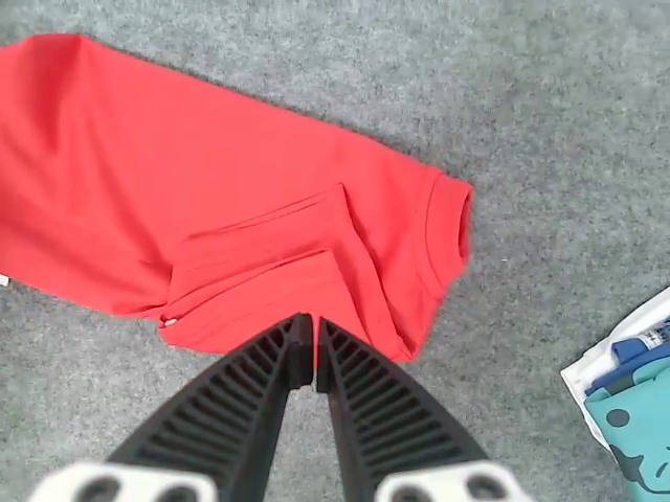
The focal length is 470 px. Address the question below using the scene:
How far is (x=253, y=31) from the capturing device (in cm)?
27.6

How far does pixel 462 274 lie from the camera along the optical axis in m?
0.287

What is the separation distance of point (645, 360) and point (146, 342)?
0.934 feet

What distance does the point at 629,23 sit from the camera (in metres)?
0.285

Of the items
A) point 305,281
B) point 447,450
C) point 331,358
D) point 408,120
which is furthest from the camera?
point 408,120

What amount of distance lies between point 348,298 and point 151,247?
11.8cm

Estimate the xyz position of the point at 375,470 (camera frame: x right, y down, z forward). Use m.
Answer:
(0.005, 0.037, 0.080)

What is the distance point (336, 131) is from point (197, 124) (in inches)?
3.19

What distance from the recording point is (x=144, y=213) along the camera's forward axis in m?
0.274

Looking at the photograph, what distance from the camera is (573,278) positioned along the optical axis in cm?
29.0

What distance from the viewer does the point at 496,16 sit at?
28.2 centimetres

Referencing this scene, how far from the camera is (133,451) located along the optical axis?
3.13 inches

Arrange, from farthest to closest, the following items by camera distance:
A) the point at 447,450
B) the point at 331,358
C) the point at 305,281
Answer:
the point at 305,281, the point at 331,358, the point at 447,450

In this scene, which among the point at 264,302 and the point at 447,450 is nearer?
the point at 447,450

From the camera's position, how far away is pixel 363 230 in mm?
266

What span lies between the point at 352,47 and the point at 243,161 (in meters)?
0.093

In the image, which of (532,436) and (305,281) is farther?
(532,436)

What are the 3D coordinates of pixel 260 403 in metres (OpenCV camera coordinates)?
(-0.017, 0.031, 0.097)

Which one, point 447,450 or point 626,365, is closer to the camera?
point 447,450

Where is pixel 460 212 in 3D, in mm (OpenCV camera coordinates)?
(58, -19, 238)

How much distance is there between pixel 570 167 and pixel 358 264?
144 millimetres

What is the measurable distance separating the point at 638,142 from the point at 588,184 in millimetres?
40

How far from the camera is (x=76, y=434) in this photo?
28.1cm
